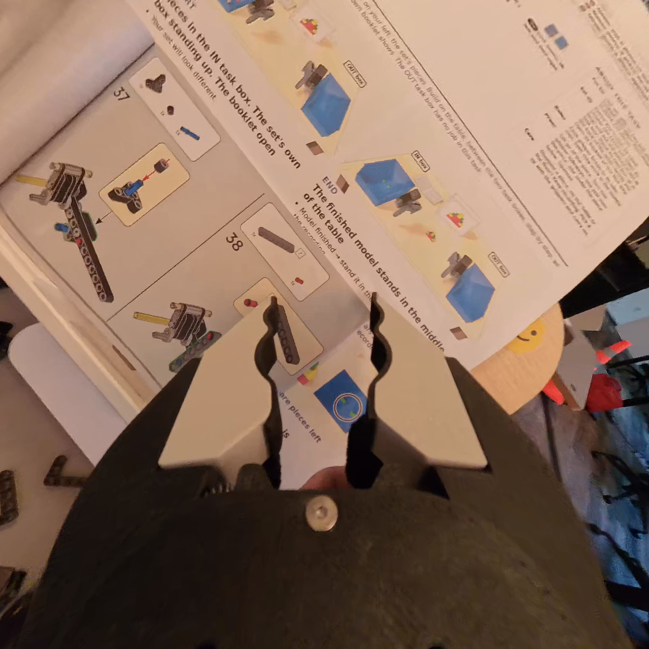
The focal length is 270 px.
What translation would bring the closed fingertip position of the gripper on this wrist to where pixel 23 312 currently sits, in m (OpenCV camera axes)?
(-0.303, 0.002, 0.121)

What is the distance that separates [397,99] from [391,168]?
0.126 feet

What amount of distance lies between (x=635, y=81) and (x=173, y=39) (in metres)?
0.283

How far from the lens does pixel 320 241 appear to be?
15.3cm

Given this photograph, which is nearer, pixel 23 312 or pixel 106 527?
pixel 106 527

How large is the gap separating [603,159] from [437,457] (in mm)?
228

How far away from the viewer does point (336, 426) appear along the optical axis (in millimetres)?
160

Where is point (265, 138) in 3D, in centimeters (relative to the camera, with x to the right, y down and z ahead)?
(-3.2, -10.3, 15.0)

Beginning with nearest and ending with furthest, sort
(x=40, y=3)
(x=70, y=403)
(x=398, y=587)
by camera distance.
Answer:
(x=398, y=587) < (x=40, y=3) < (x=70, y=403)

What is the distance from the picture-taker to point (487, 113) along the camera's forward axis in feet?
0.513

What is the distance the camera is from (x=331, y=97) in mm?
150

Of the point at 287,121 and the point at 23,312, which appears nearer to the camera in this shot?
the point at 287,121

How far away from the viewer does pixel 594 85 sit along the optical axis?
0.172 metres

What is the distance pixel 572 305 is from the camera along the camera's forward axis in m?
0.782

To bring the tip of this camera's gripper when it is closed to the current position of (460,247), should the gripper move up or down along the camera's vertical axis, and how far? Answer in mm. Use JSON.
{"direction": "up", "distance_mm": 29}

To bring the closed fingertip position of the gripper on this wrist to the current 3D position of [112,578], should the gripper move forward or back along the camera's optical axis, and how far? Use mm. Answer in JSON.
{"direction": "back", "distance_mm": 111}

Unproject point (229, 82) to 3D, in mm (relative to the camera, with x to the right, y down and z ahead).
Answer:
(-52, -132, 149)

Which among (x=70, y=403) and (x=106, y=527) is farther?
(x=70, y=403)

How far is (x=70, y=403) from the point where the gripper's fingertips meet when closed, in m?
0.284

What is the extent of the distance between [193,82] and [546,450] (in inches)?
115.12

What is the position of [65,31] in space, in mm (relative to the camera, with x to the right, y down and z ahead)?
(-124, -141, 131)

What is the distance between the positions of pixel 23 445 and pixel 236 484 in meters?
0.306

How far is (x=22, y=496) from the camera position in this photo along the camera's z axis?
0.742ft

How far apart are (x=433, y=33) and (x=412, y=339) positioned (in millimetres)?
182

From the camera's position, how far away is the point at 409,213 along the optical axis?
15.3cm

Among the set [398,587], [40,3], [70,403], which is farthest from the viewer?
[70,403]

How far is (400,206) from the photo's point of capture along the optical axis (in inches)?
6.02
